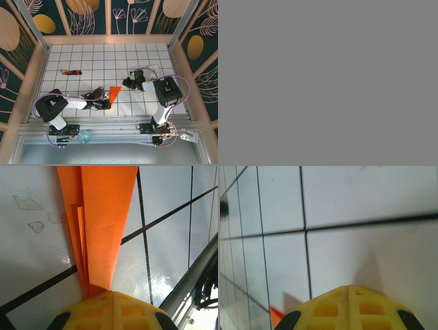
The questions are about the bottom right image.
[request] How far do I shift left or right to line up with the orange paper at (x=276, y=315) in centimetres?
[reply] Left by 8.0 centimeters
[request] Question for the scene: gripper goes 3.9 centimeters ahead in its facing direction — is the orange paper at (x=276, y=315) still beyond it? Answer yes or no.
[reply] Yes
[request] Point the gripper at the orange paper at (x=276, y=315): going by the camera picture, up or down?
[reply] Down
